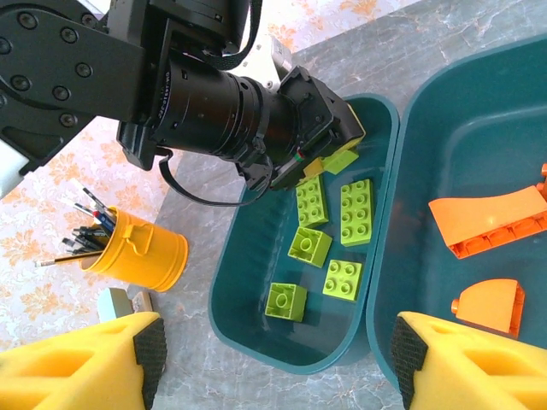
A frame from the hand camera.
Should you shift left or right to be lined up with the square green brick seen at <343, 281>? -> right
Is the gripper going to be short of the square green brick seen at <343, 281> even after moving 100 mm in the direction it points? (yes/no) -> yes
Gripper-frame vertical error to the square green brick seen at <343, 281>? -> down by 116 mm
